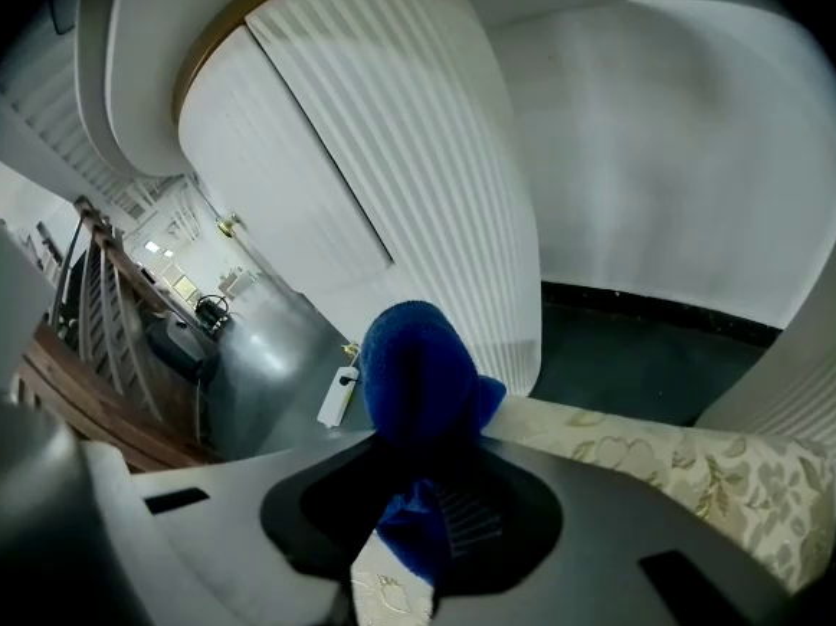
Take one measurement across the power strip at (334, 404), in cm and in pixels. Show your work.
Physical size ≈ 24.6 cm
Endpoints: (326, 427), (350, 365)
Size in the image = √((350 − 326)² + (427 − 365)²) = 66 px
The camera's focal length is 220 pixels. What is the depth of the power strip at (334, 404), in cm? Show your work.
Distance = focal length × physical size ÷ size in the image = 220 × 24.6 ÷ 66 = 82.0 cm
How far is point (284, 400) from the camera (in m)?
0.904
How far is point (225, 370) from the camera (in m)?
1.367
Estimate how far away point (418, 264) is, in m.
0.188
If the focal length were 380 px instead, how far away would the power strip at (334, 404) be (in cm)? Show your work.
Distance = focal length × physical size ÷ size in the image = 380 × 24.6 ÷ 66 = 141.6 cm
